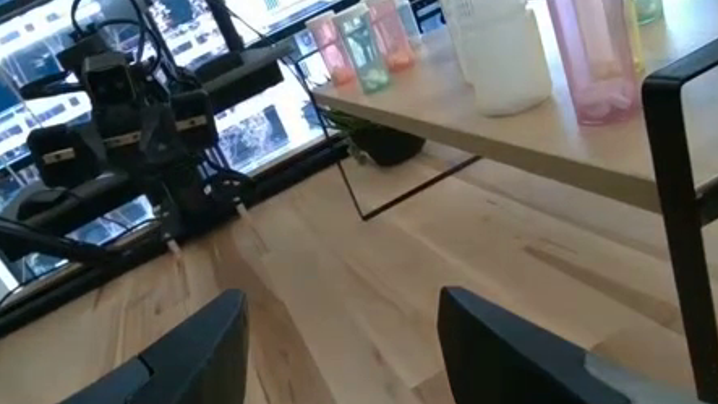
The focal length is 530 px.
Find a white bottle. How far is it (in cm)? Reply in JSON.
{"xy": [495, 31], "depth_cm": 22.6}
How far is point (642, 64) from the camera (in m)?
0.230
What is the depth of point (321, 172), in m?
0.753
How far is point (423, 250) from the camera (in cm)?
46.2
